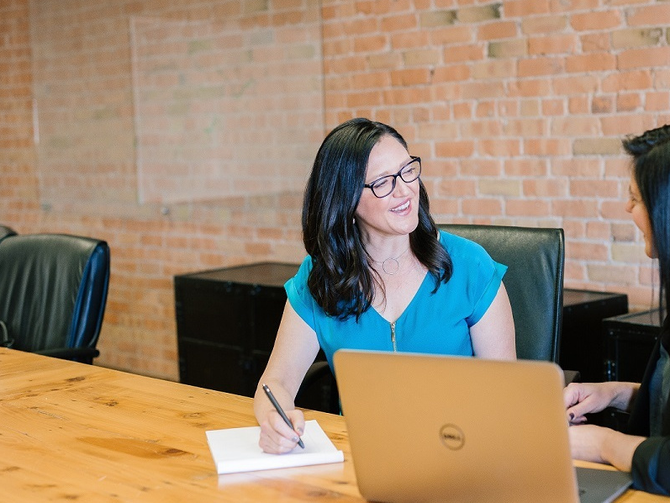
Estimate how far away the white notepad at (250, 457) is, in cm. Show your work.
Edges: (210, 454), (331, 441)
Real size ≈ 20.5 cm
Size in the image = √((331 - 210)² + (454 - 441)²) = 122 px
Focal length ≈ 930 px
Distance = focal length · real size / size in the image = 930 · 20.5 / 122 = 156.3 cm
